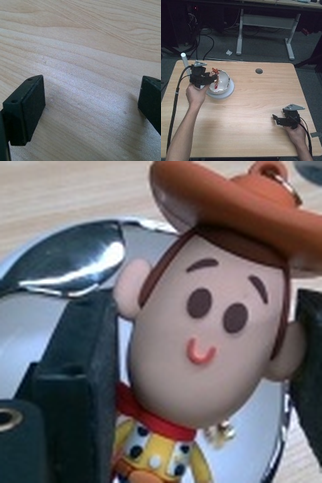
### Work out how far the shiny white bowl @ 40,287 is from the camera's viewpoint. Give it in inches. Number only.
6.6

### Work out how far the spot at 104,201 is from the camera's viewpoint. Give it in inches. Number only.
14.3

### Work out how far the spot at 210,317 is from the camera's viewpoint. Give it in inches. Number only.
3.5

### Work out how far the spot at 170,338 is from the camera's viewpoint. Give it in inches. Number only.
3.6

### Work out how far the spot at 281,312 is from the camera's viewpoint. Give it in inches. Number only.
3.7

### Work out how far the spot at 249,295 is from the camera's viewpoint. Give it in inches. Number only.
3.6

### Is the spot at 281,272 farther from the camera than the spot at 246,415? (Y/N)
N

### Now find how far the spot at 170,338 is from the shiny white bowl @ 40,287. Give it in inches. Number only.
3.5

